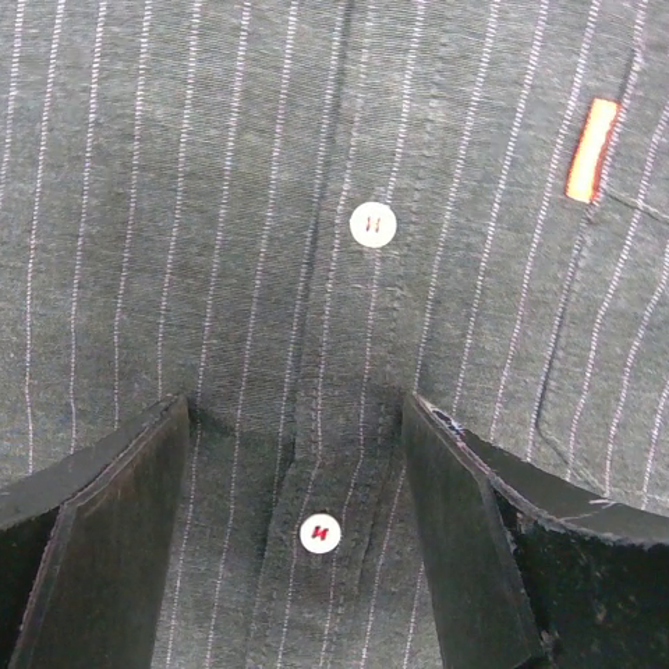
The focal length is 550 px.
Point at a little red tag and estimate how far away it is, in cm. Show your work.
Location: (595, 148)
Endpoints: (578, 199), (605, 100)
Apparent span = √((605 − 578)² + (199 − 100)²) = 103 px
Real span ≈ 2.5 cm
Depth = focal length × real span ÷ apparent span = 550 × 2.5 ÷ 103 = 13.3 cm
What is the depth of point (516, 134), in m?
0.14
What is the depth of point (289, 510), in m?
0.15
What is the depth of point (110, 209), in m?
0.14
